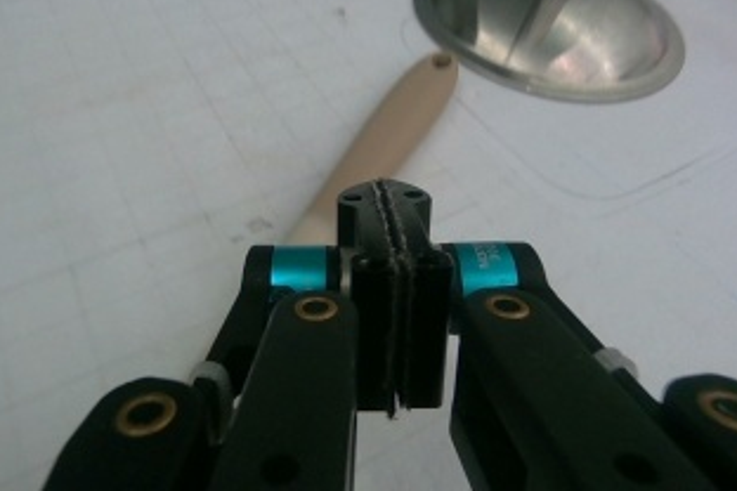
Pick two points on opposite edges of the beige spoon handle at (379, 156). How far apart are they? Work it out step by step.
Real size ≈ 2.0 cm
Edges: (357, 139), (396, 170)
Apparent size = √((396 − 357)² + (170 − 139)²) = 50 px
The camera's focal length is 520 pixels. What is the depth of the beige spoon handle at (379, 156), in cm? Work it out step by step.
Depth = focal length × real size ÷ apparent size = 520 × 2.0 ÷ 50 = 20.8 cm
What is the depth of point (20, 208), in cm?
18.3
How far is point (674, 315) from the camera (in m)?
0.172
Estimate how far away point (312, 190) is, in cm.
19.7
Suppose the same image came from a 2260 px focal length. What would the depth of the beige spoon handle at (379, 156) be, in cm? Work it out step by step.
Depth = focal length × real size ÷ apparent size = 2260 × 2.0 ÷ 50 = 90.4 cm
